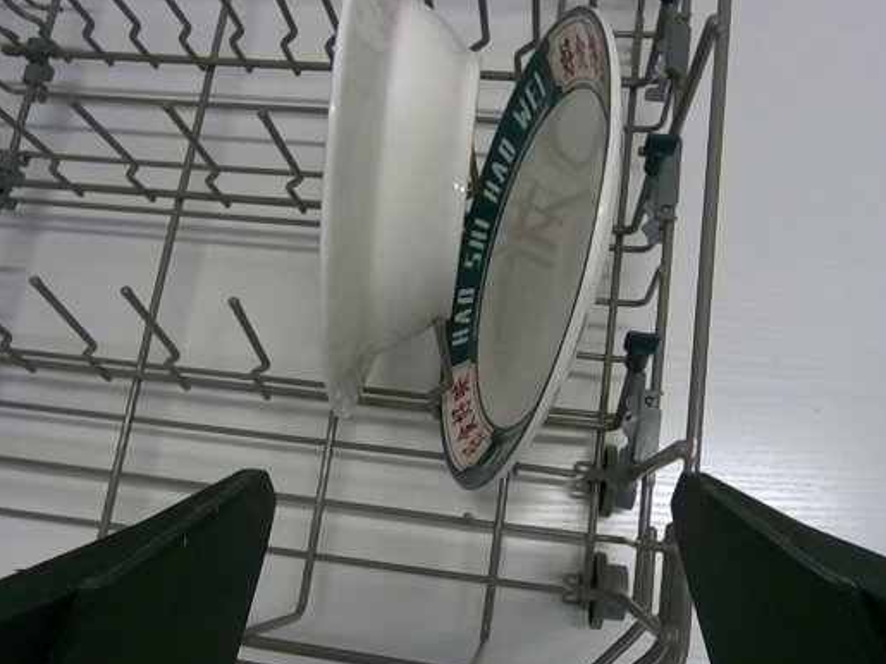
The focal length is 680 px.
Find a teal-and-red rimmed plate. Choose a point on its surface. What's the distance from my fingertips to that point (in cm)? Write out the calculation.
Where the fingertips would meet: at (466, 489), depth ≈ 14.9 cm
Teal-and-red rimmed plate: at (544, 262), depth ≈ 24.7 cm
Forward = object depth - fingertip depth = 24.7 - 14.9 = 9.8 cm
Right of the fingertips ≈ 2.7 cm
Down from the fingertips ≈ -6.8 cm
Total distance = sqrt(forward^2 + right^2 + down^2) = sqrt(9.8^2 + 2.7^2 + (-6.8)^2) = 12.2 cm
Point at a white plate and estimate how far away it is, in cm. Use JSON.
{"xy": [389, 176], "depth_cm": 20.5}
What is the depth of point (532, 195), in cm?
27.2
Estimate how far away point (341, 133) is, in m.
0.181
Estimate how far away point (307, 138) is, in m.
0.406
